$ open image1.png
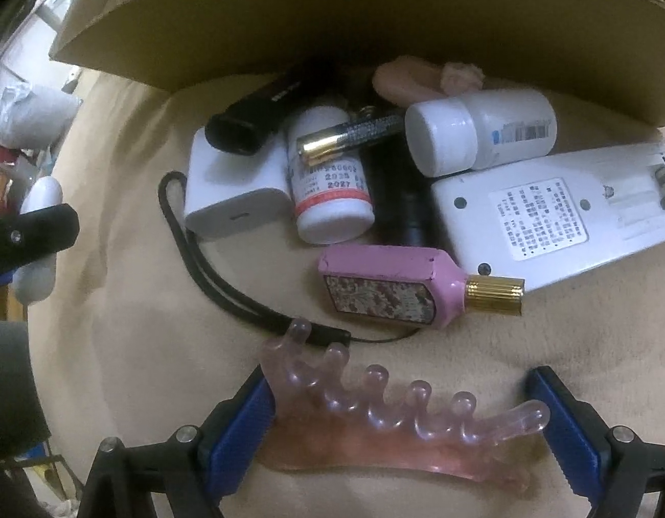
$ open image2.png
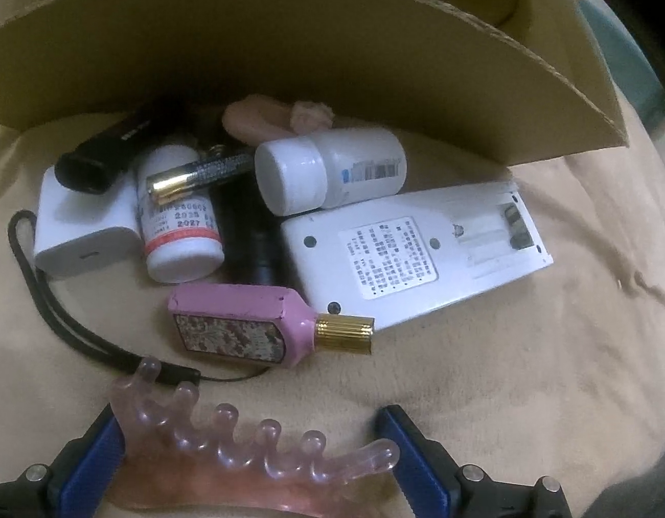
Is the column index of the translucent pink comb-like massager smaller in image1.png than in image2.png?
no
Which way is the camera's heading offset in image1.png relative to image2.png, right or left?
left
